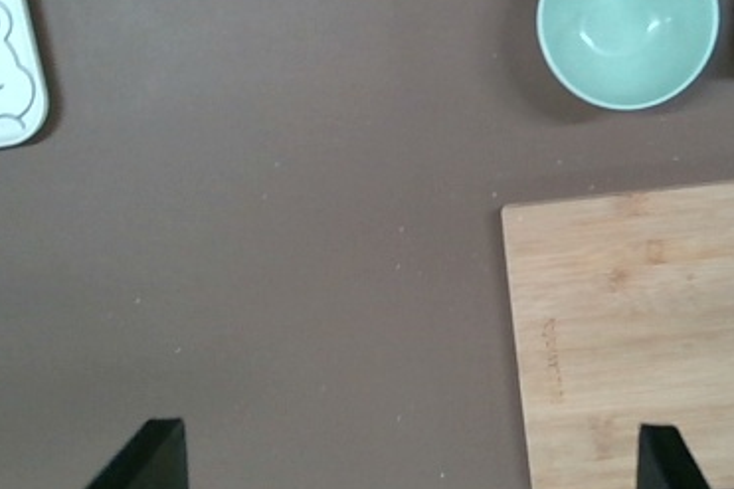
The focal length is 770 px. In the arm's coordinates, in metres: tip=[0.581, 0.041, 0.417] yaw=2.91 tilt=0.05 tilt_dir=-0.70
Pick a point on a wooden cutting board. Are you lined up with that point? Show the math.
Wooden cutting board: pixel (669, 307)
Spot straight below the gripper: (476, 190)
Offset right in the picture ≈ 0.143 m
Offset up in the picture ≈ -0.089 m
Picture right, in the arm's axes = (cos(yaw), sin(yaw)) = (cos(2.91), sin(2.91)) = (-0.973, 0.230)
Picture up, in the arm's axes = (-sin(yaw), cos(yaw)) = (-0.230, -0.973)
Move = offset right × picture right + offset up × picture up = 0.143 × (-0.973, 0.230) + (-0.089) × (-0.230, -0.973) = (-0.119, 0.119) m
Goal = tip + move = (0.581, 0.041) + (-0.119, 0.119) = (0.462, 0.160) m
Length of the move = √((-0.119)² + 0.119²) = 0.168 m
Lined up (within 0.02 m)? 0.168 ≥ 0.02, so no
